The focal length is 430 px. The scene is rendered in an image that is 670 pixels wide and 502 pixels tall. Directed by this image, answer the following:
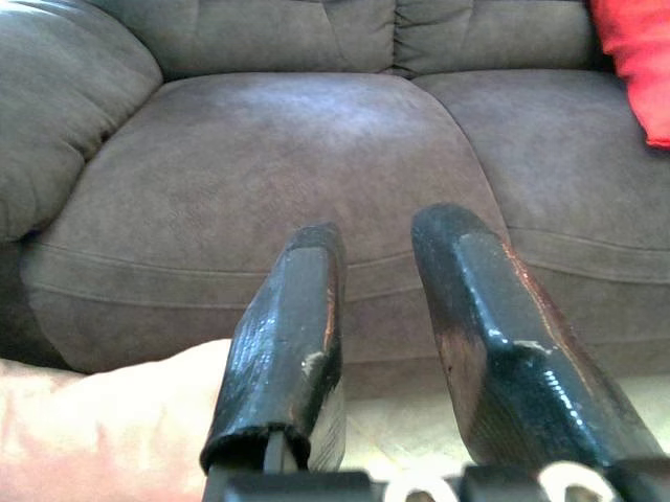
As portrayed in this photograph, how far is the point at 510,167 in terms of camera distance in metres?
0.505

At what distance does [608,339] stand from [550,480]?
1.912 feet

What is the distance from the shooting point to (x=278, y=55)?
75.9 centimetres

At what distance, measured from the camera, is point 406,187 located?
0.458 m

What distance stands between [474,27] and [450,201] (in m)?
0.518

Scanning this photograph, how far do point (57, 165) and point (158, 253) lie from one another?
133mm

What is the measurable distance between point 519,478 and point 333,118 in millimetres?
520

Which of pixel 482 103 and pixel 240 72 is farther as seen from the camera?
pixel 240 72

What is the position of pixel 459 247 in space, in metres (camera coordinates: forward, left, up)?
(0.071, -0.021, -0.001)

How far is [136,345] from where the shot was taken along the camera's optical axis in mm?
441

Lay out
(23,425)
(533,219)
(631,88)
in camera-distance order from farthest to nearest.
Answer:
(631,88)
(533,219)
(23,425)

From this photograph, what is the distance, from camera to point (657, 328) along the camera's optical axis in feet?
1.714

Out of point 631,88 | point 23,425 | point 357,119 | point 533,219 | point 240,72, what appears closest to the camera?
point 23,425

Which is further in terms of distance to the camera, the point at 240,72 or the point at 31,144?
the point at 240,72

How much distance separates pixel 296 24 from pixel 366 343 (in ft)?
1.912

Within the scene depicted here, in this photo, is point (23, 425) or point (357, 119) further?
point (357, 119)

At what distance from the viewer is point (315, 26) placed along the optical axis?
2.482ft

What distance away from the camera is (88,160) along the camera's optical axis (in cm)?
46.9

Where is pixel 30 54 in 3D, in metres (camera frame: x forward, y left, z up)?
(0.469, 0.338, 0.212)

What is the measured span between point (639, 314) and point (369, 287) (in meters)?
0.342

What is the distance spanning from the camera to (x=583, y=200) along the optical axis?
0.471m

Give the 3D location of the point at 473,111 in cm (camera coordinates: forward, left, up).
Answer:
(61.3, -20.7, 19.5)

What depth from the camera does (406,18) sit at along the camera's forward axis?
2.612ft
